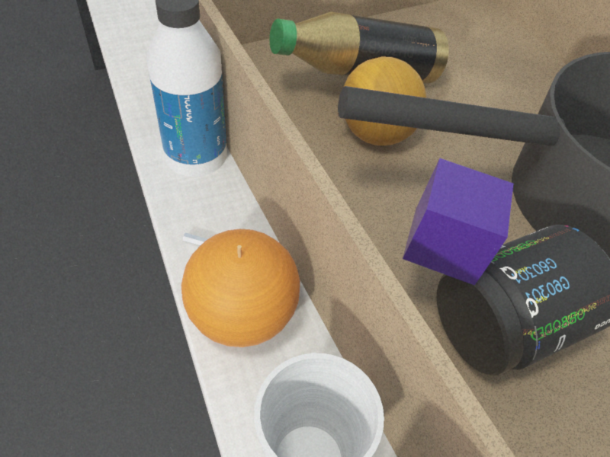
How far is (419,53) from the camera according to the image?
0.550 m

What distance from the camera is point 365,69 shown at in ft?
1.622

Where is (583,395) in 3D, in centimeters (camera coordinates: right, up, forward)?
(19.3, -11.6, 40.0)

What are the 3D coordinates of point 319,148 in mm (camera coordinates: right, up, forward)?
(13, 74, 534)

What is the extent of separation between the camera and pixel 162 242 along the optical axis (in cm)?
46.2

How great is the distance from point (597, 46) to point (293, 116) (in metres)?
0.325

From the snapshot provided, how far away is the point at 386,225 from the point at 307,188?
13.6 cm

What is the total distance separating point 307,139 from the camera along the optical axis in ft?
1.774

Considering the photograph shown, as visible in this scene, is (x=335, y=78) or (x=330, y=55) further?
(x=335, y=78)

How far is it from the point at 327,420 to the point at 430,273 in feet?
0.500

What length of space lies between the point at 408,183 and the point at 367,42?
133 millimetres

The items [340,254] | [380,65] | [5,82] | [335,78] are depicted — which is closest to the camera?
[340,254]

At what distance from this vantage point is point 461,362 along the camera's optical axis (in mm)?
410

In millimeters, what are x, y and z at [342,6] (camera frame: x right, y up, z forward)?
(42, 249, 646)

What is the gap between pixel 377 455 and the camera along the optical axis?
14.55 inches

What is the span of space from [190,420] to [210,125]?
2.219 ft

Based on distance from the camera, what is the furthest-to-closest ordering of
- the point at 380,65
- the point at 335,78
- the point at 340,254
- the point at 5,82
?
the point at 5,82
the point at 335,78
the point at 380,65
the point at 340,254

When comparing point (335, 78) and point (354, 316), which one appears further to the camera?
point (335, 78)

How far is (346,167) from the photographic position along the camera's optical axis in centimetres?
52.1

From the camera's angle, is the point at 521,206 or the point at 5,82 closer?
the point at 521,206

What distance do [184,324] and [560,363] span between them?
0.893ft

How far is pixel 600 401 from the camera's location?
1.308 ft

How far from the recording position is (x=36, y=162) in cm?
133.2
